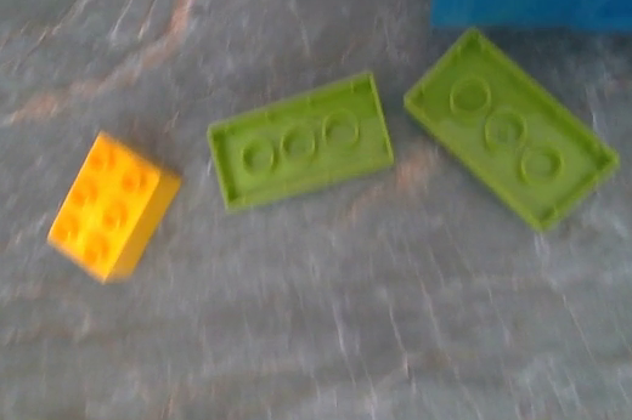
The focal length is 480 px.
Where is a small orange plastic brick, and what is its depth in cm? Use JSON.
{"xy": [120, 194], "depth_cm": 18.3}
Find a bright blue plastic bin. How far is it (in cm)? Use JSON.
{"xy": [588, 4], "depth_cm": 12.9}
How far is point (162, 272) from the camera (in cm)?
20.3
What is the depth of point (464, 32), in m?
0.17
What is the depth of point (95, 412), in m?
0.22
